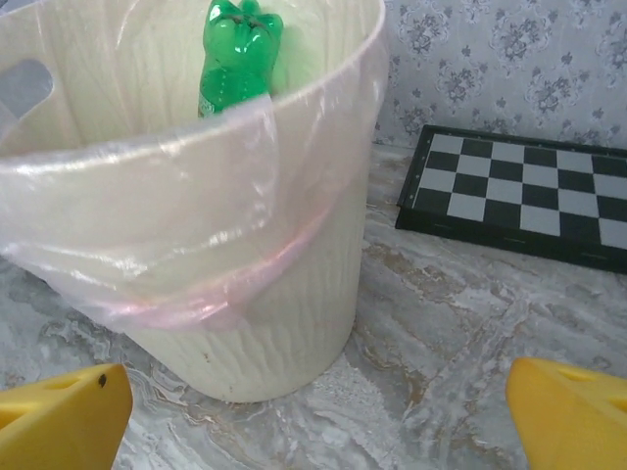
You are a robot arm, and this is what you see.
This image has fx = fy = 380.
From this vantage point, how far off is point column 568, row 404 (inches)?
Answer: The z-distance from the camera to point column 568, row 404 is 2.8 in.
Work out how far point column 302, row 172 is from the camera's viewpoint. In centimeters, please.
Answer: The camera sees point column 302, row 172 at a depth of 15.8 cm.
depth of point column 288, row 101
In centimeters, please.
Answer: Looking through the camera, point column 288, row 101 is about 14.2 cm away.
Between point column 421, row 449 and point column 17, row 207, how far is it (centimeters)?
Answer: Taking depth into account, point column 17, row 207 and point column 421, row 449 are 33.5 cm apart.
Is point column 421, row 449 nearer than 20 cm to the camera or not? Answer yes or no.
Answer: No
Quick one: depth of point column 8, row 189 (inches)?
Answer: Point column 8, row 189 lies at roughly 4.9 in from the camera.
